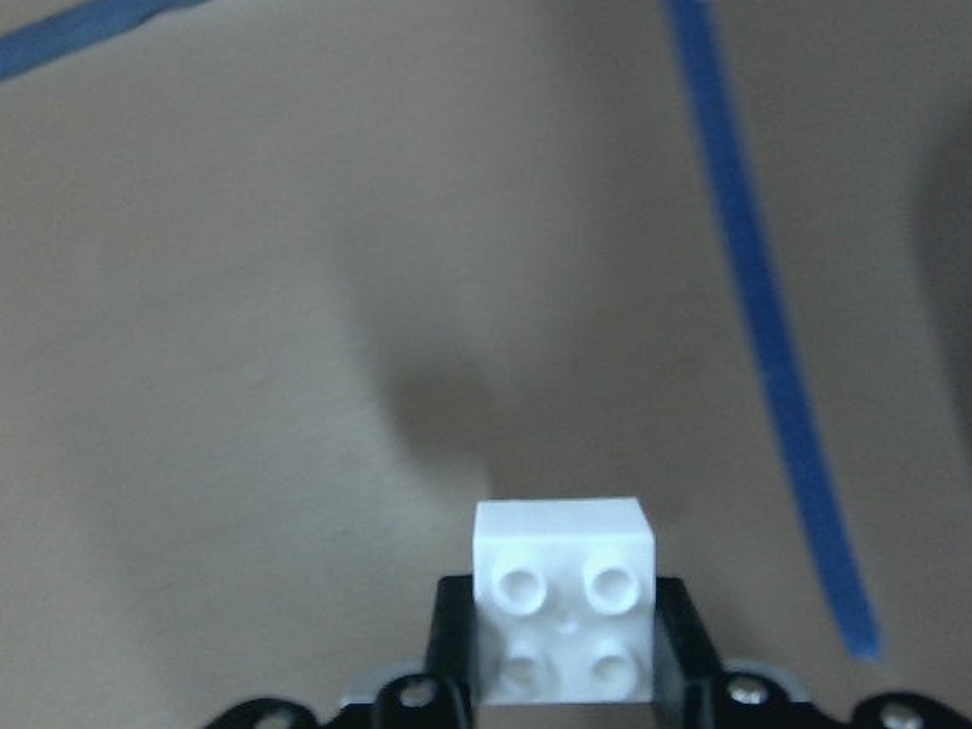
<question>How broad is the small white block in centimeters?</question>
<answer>3.1 centimeters</answer>
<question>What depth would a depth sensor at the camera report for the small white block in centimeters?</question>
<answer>14.0 centimeters</answer>
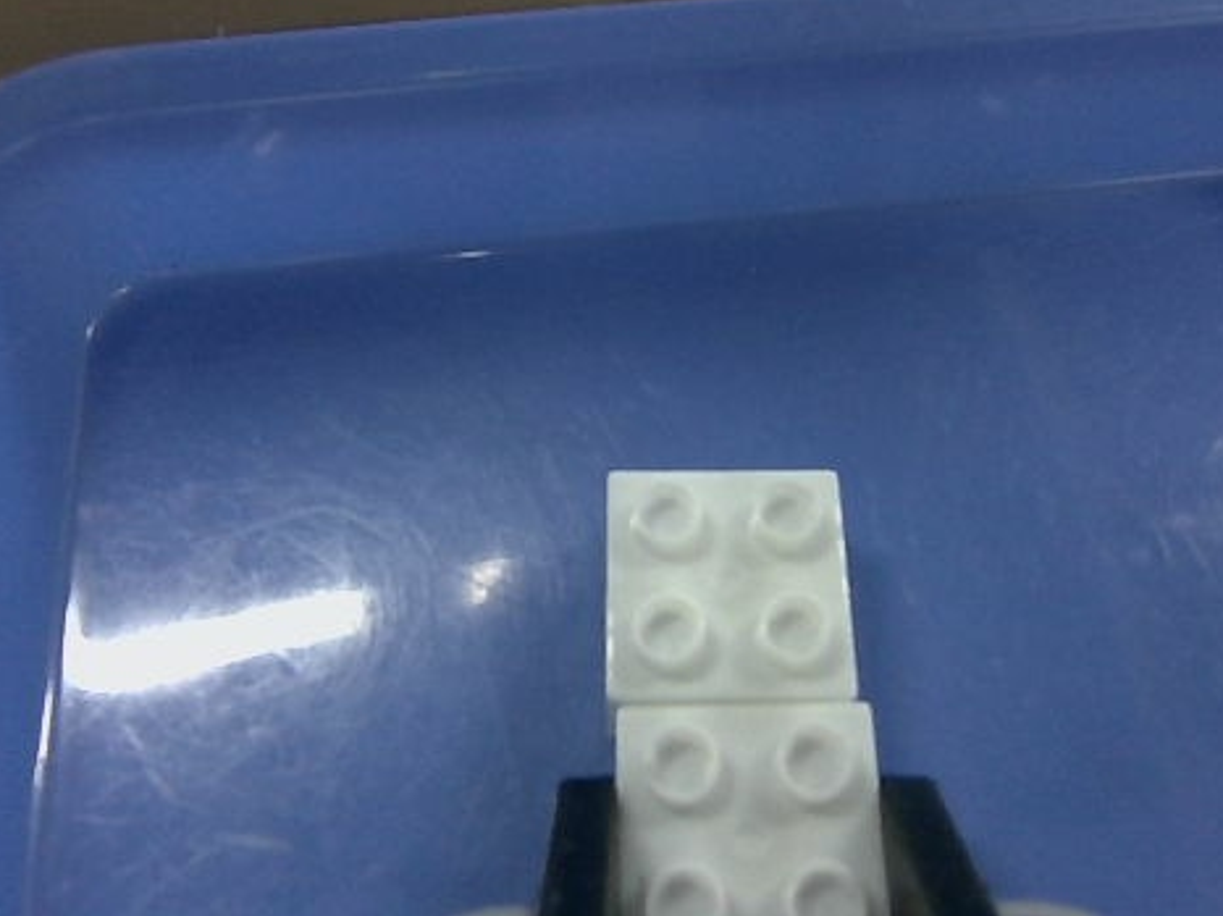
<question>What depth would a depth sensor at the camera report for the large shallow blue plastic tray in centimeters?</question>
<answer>19.9 centimeters</answer>
